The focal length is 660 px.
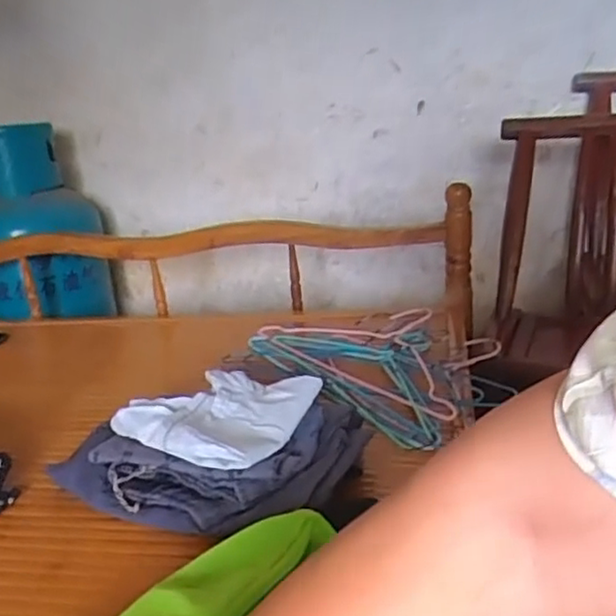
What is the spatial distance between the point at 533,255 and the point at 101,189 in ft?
3.583

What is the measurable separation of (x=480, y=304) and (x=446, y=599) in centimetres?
146.0

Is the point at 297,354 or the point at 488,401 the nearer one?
the point at 488,401

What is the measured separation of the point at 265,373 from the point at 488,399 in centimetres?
33.6

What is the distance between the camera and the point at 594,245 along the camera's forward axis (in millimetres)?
1345

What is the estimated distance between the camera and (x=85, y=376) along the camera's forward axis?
1.048 m

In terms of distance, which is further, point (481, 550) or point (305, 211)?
point (305, 211)

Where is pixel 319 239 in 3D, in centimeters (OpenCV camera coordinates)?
(2.0, -12.5, 120.5)

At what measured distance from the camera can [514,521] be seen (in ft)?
0.881

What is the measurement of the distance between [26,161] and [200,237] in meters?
0.529

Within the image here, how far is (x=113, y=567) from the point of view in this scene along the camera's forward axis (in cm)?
61.2

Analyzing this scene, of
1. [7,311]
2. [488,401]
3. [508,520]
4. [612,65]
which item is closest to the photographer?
[508,520]

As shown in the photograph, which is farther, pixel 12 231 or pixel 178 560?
pixel 12 231

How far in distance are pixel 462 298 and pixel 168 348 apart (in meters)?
0.525

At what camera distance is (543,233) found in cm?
152.4

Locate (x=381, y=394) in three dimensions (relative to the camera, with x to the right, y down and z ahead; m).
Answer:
(0.098, 0.115, 0.872)

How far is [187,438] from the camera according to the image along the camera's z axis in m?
0.670

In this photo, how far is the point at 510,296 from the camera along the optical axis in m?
1.165

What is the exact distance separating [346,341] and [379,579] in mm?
744

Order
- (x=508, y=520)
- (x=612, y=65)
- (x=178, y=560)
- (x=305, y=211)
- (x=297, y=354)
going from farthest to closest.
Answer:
(x=612, y=65)
(x=305, y=211)
(x=297, y=354)
(x=178, y=560)
(x=508, y=520)

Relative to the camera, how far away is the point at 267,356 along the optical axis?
101.3 cm

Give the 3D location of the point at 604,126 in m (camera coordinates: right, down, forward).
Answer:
(0.537, -0.328, 1.189)

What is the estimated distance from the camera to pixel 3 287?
1405 mm
